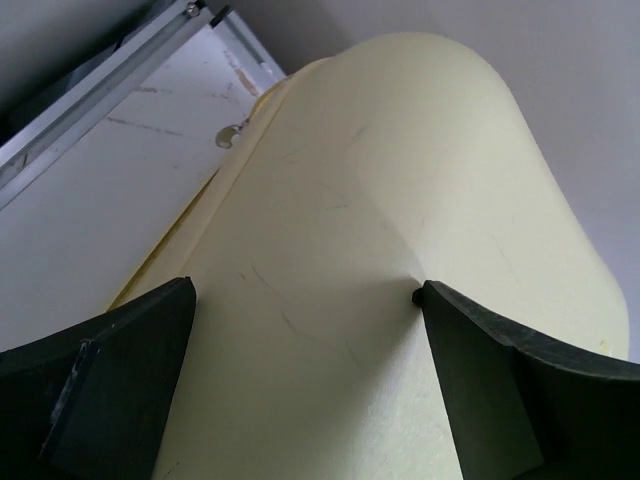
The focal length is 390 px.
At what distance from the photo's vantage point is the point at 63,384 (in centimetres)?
7.5

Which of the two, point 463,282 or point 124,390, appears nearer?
point 124,390

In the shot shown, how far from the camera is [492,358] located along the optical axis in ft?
0.30

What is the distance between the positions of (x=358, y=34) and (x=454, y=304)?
0.32 m

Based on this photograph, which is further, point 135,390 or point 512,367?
point 135,390

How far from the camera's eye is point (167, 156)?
12.65 inches

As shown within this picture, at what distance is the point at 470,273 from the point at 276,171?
94mm

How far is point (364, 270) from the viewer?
142 mm

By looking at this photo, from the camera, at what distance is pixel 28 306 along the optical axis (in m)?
0.26

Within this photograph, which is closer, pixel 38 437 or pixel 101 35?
pixel 38 437

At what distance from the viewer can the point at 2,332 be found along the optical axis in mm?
249

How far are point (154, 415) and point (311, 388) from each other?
1.90 inches

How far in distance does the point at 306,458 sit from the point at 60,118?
11.25 inches

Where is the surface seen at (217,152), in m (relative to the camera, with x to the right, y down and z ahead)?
(-0.094, -0.084, 0.350)

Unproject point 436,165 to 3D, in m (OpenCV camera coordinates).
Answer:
(0.048, -0.034, 0.166)

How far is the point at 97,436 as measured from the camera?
0.285 feet

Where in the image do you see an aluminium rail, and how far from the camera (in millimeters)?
[100, 90], 294 millimeters

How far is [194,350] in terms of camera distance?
133 mm
